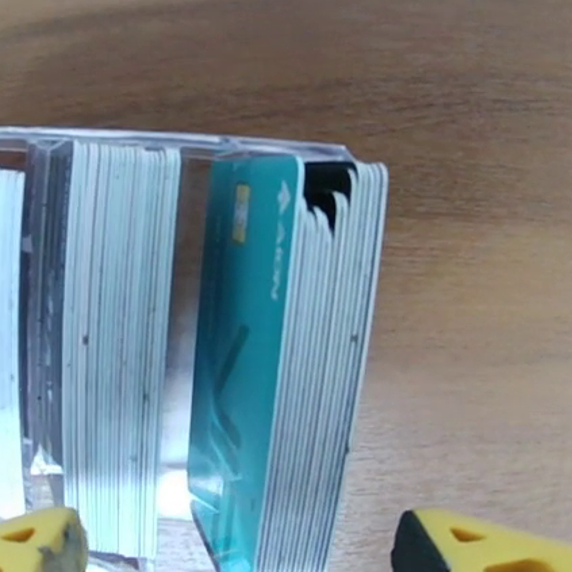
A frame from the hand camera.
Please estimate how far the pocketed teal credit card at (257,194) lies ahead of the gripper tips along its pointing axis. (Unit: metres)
0.040 m.
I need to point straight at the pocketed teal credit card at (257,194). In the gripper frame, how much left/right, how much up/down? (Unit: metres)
0.003 m left, then 0.044 m up.
